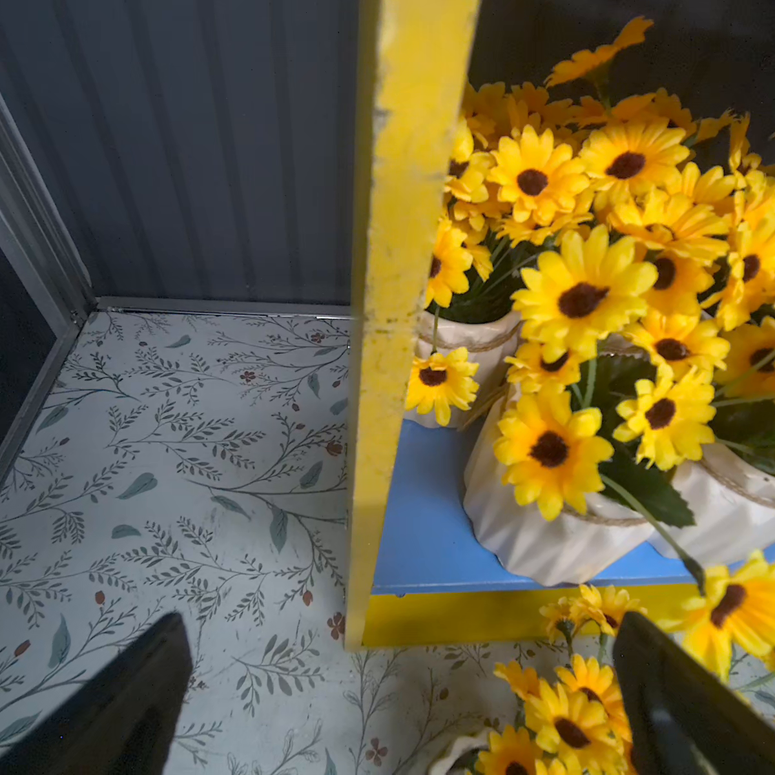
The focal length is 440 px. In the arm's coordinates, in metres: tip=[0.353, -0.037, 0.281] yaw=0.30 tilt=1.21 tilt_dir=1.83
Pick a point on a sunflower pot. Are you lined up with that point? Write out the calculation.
Sunflower pot: at (492, 340)
Spot straight below the gripper: (352, 751)
Gap right in the image ≈ 0.057 m
Gap up in the image ≈ 0.150 m
Image right, in the arm's axes = (cos(yaw), sin(yaw)) = (cos(0.30), sin(0.30)) = (0.955, 0.296)
Image up, in the arm's axes = (-sin(yaw), cos(yaw)) = (-0.296, 0.955)
Move = gap right × image right + gap up × image up = 0.057 × (0.955, 0.296) + 0.150 × (-0.296, 0.955) = (0.010, 0.160) m
Goal = tip + move = (0.353, -0.037) + (0.010, 0.160) = (0.363, 0.123) m
Length of the move = √(0.010² + 0.160²) = 0.160 m
Lined up (within 0.02 m)? 0.160 ≥ 0.02, so no
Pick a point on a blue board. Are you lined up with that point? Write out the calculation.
Blue board: at (431, 555)
Spot straight below the gripper: (352, 751)
Gap right in the image ≈ 0.031 m
Gap up in the image ≈ 0.067 m
Image right, in the arm's axes = (cos(yaw), sin(yaw)) = (cos(0.30), sin(0.30)) = (0.955, 0.296)
Image up, in the arm's axes = (-sin(yaw), cos(yaw)) = (-0.296, 0.955)
Move = gap right × image right + gap up × image up = 0.031 × (0.955, 0.296) + 0.067 × (-0.296, 0.955) = (0.010, 0.073) m
Goal = tip + move = (0.353, -0.037) + (0.010, 0.073) = (0.363, 0.036) m
Length of the move = √(0.010² + 0.073²) = 0.074 m
Lined up (within 0.02 m)? 0.074 ≥ 0.02, so no
